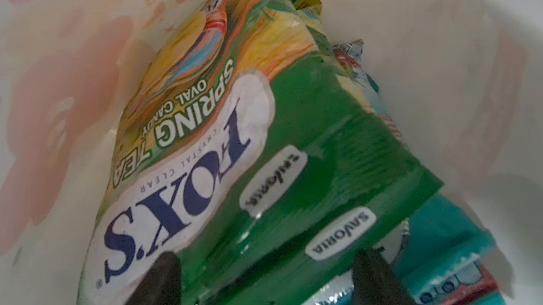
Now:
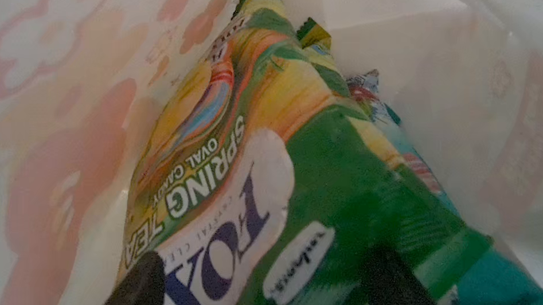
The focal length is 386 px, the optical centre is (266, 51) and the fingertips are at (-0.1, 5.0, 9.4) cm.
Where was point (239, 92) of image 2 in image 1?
[231, 38]
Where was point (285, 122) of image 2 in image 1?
[270, 64]
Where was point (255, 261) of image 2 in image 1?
[234, 179]
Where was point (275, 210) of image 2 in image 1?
[256, 136]
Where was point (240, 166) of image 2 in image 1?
[227, 103]
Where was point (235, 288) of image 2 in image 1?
[213, 204]
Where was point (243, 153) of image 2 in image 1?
[230, 91]
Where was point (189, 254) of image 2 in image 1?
[173, 178]
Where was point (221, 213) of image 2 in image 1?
[205, 144]
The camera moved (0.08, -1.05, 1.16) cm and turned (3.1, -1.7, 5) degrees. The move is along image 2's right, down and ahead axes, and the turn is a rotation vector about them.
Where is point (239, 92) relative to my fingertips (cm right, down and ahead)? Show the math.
Same point in image 1: (231, 38)
Lens distortion: small, but non-square pixels can throw off triangulation
Depth by eye ≈ 14.8 cm
Right of the camera ≈ -1.0 cm
Down from the camera ≈ 1.4 cm
From the fingertips = (right, down, depth) − fingertips = (-1.0, 1.4, 14.8) − (-0.1, 5.0, 9.4) = (-0.9, -3.6, 5.4) cm
Is that point where the fingertips would close? no
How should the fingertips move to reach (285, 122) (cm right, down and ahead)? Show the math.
Same point in image 1: (270, 64)
Lens distortion: small, but non-square pixels can throw off triangulation
Depth by eye ≈ 12.4 cm
Right of the camera ≈ 0.6 cm
Down from the camera ≈ 2.1 cm
From the fingertips = (right, down, depth) − fingertips = (0.6, 2.1, 12.4) − (-0.1, 5.0, 9.4) = (0.7, -2.9, 3.0) cm
Is that point where the fingertips would close? no
